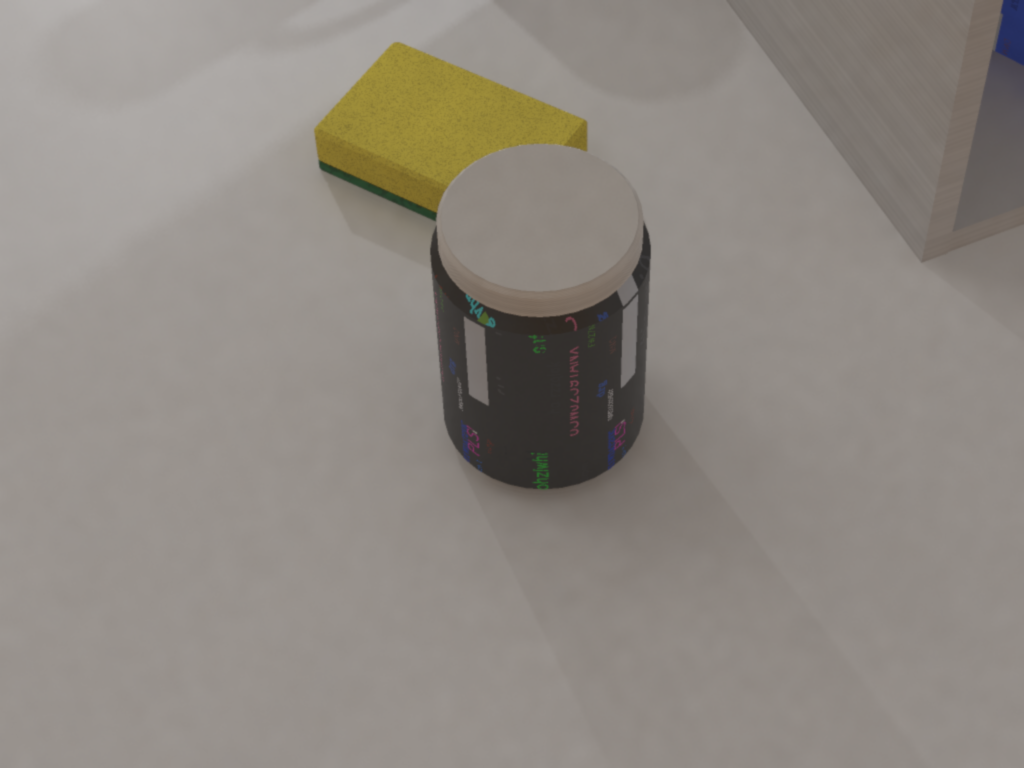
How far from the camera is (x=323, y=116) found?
1.038 metres

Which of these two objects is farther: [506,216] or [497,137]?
[497,137]

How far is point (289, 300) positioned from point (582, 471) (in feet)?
0.571

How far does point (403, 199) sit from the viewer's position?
3.265 feet

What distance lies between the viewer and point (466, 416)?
873mm

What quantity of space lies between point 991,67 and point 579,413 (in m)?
0.322

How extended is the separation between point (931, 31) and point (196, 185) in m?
0.361

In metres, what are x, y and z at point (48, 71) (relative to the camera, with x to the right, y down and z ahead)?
(-0.238, -0.160, 1.063)

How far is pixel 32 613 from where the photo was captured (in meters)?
0.867

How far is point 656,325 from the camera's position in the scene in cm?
95.2

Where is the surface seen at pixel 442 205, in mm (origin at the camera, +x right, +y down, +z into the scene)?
(-28, -71, 822)

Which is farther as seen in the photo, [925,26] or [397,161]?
[397,161]

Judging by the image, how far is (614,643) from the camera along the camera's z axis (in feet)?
2.792

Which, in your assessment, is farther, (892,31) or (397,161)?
(397,161)

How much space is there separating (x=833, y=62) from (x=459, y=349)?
0.268 meters

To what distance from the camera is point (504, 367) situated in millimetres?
827

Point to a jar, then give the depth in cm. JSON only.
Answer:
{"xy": [541, 314], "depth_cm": 80.2}

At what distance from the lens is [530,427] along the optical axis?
856 mm
